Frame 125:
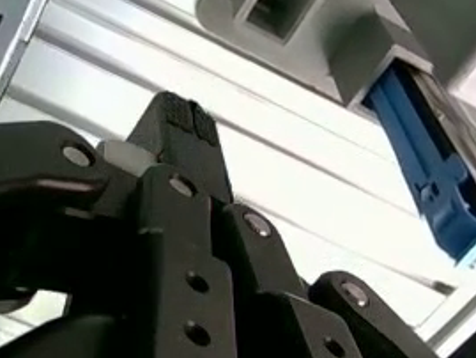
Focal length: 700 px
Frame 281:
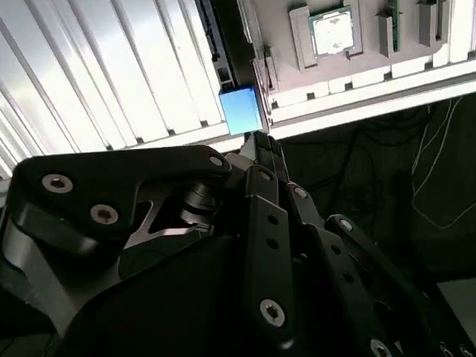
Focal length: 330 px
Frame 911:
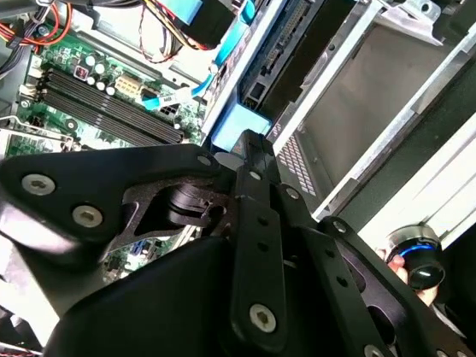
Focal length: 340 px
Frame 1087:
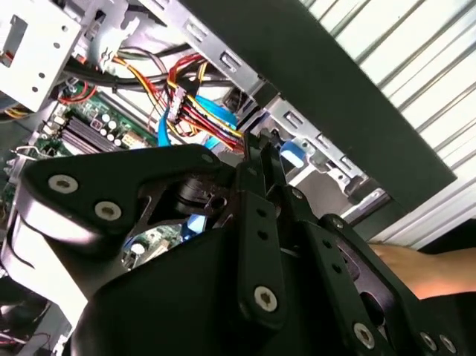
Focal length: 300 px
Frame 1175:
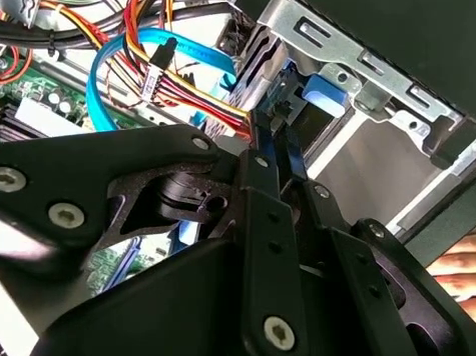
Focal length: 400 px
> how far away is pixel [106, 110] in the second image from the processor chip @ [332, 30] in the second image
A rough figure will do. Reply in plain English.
The distance of the processor chip @ [332, 30] in the second image from pixel [106, 110] in the second image is about 25 cm.
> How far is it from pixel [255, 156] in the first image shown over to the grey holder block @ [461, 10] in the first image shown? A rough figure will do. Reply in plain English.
The vector from pixel [255, 156] in the first image shown to the grey holder block @ [461, 10] in the first image shown has a length of 18 cm.
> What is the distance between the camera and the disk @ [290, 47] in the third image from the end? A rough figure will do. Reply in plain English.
The distance between the lens and the disk @ [290, 47] in the third image from the end is 16 cm.
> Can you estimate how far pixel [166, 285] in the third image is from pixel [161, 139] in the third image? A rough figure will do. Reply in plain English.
Taking depth into account, pixel [161, 139] in the third image and pixel [166, 285] in the third image are 27 cm apart.
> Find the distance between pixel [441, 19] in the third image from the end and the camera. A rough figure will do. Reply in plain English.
The scene depth at pixel [441, 19] in the third image from the end is 15 cm.
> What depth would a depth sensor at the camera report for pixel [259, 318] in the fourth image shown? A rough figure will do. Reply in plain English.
In camera coordinates, pixel [259, 318] in the fourth image shown has a depth of 6 cm.
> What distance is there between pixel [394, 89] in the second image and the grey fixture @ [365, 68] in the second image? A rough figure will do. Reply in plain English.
Measured in 3D, the distance from pixel [394, 89] in the second image to the grey fixture @ [365, 68] in the second image is 4 cm.
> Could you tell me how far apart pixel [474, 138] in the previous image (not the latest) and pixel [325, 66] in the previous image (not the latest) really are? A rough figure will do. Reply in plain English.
Pixel [474, 138] in the previous image (not the latest) and pixel [325, 66] in the previous image (not the latest) are 32 cm apart.
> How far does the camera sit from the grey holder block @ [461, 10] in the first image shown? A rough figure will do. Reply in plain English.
The distance between the lens and the grey holder block @ [461, 10] in the first image shown is 25 cm.
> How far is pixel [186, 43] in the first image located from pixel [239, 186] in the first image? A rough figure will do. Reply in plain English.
Between pixel [186, 43] in the first image and pixel [239, 186] in the first image, the distance is 10 cm.
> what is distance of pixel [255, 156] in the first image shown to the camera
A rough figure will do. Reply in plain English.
From the lens, pixel [255, 156] in the first image shown is about 41 cm away.
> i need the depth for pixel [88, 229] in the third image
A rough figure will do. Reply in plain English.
The distance from the camera to pixel [88, 229] in the third image is 7 cm.
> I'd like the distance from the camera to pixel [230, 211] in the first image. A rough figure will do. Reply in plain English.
The distance from the camera to pixel [230, 211] in the first image is 13 cm.
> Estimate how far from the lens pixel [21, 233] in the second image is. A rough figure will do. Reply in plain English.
The camera is separated from pixel [21, 233] in the second image by 7 cm.
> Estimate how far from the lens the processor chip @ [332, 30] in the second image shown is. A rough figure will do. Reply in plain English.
The range from the camera to the processor chip @ [332, 30] in the second image shown is 29 cm.
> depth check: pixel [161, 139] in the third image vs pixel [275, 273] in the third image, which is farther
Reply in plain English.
Measured from the camera, the farther of pixel [161, 139] in the third image and pixel [275, 273] in the third image is pixel [161, 139] in the third image.
